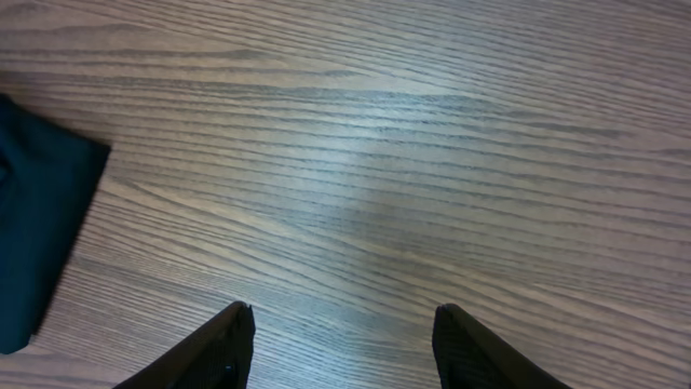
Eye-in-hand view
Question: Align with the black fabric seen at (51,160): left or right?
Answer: left

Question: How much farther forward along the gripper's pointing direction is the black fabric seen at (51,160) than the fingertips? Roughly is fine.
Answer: approx. 185 millimetres

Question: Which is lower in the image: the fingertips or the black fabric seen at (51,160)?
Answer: the fingertips

